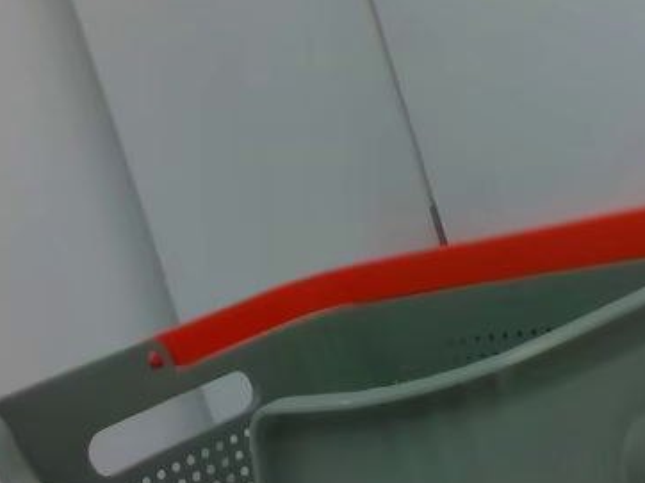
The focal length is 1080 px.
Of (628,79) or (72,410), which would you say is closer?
(628,79)

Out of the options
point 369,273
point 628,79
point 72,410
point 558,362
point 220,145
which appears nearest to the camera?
point 558,362

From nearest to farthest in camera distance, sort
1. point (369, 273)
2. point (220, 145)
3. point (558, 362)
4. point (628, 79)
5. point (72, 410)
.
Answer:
point (558, 362) → point (628, 79) → point (72, 410) → point (369, 273) → point (220, 145)

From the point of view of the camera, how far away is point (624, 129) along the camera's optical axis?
486mm

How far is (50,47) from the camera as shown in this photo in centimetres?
92.2

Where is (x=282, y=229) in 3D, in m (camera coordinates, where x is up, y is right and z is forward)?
(0.009, -0.028, 0.741)

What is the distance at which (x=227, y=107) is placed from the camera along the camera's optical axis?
75.0cm

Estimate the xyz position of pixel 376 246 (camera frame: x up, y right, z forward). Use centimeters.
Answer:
(-0.3, 3.3, 65.9)

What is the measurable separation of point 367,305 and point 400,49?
156mm

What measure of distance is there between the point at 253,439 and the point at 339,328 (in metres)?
0.343

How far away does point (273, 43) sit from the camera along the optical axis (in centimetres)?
67.9

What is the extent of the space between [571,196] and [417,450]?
268mm

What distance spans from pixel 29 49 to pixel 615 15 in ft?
1.902

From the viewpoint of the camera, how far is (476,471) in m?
0.284

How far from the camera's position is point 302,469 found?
0.314m

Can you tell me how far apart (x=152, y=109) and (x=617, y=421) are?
59.8cm

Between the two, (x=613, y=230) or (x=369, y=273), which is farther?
(x=369, y=273)

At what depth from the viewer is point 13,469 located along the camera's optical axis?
47.9cm

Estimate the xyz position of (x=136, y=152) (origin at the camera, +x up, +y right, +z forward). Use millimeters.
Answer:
(73, -152, 891)

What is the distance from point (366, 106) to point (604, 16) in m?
0.182

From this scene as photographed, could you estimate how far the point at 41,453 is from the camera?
562mm

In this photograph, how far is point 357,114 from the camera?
635 millimetres

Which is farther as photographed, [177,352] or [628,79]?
[177,352]
